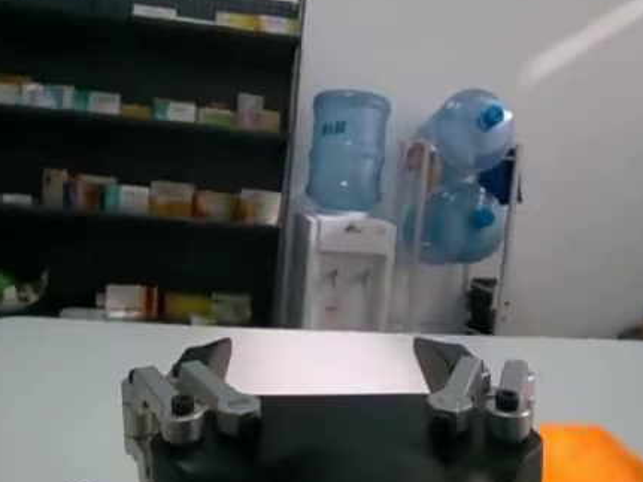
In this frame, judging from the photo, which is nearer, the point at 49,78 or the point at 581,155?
the point at 49,78

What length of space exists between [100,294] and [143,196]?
39.1 centimetres

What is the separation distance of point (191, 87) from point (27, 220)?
0.765 m

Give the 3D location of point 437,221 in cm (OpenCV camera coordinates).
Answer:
(40.0, -6.8, 170.7)

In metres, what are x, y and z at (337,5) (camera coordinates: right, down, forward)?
(0.062, -0.909, 1.874)

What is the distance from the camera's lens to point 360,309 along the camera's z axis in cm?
167.8

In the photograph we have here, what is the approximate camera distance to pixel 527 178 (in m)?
2.132

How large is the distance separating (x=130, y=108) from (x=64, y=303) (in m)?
0.757

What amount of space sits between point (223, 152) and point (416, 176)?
0.716 metres

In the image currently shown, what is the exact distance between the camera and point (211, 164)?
1818mm

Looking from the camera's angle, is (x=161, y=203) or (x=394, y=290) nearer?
(x=161, y=203)

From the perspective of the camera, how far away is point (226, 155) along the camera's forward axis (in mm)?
1824

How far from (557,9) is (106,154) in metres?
1.904

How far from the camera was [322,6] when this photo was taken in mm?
1864

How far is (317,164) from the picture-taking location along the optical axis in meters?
1.672

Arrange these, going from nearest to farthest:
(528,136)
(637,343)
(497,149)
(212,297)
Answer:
(637,343) < (497,149) < (212,297) < (528,136)

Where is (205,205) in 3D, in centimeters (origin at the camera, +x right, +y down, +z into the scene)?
(-42.4, -13.1, 176.9)

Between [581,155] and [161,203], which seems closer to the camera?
[161,203]

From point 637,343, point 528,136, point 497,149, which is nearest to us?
point 637,343

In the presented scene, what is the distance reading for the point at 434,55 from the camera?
1975 mm

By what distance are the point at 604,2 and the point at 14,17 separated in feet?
7.466

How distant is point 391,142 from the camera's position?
193.9 cm

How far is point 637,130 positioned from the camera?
2200mm
